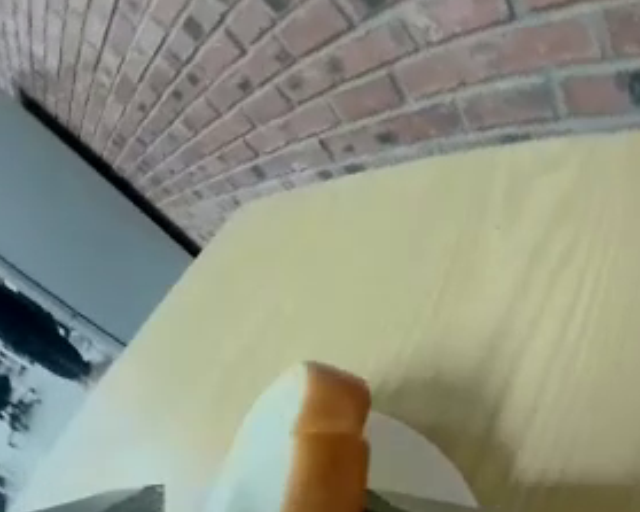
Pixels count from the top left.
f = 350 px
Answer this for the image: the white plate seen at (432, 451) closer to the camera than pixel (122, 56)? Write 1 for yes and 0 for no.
1
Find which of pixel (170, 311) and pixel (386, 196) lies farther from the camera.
pixel (170, 311)
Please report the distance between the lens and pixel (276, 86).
0.579 metres
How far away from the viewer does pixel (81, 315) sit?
1.175 metres
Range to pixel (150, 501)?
0.080 metres
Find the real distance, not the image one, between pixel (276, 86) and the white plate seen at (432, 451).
0.594 metres
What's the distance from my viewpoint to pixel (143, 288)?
1.361 metres
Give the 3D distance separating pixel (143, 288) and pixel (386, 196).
1.338 metres
